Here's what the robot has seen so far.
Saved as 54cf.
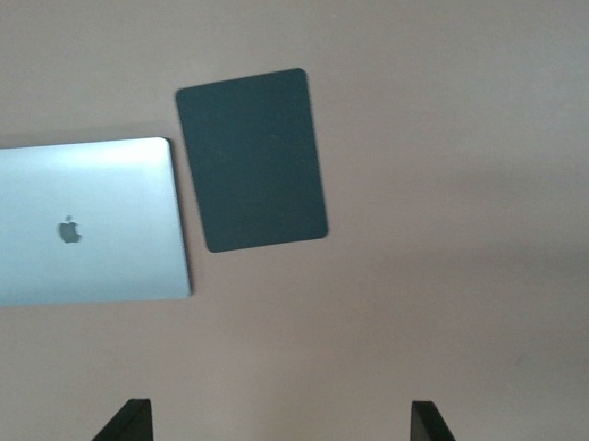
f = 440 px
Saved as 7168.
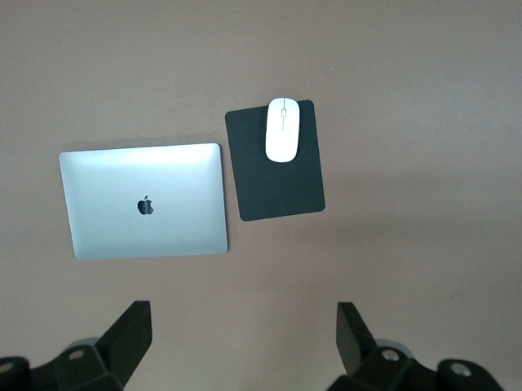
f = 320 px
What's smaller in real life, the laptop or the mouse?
the mouse
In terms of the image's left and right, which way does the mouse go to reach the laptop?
left
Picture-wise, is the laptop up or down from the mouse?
down
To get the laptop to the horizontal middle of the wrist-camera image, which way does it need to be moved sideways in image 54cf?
right
